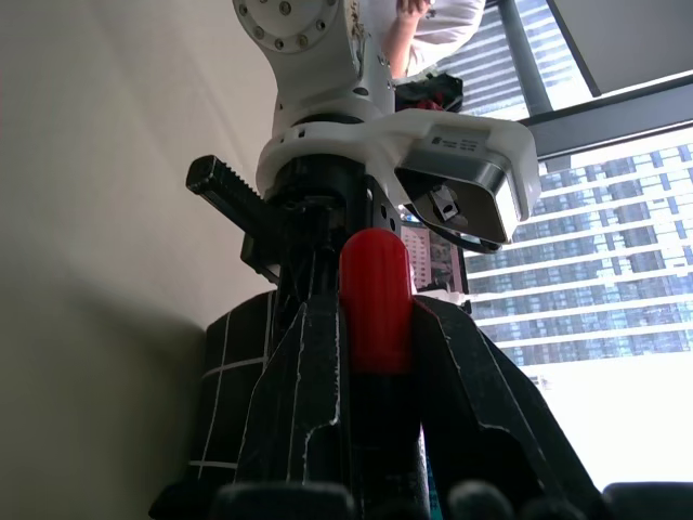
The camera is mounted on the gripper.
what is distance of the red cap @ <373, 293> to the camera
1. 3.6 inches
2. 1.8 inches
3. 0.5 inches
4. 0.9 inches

1

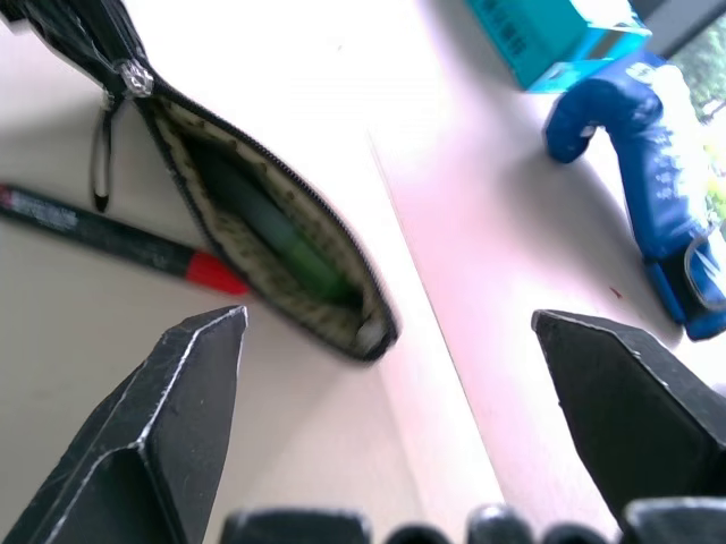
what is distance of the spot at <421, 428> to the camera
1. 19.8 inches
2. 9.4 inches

2

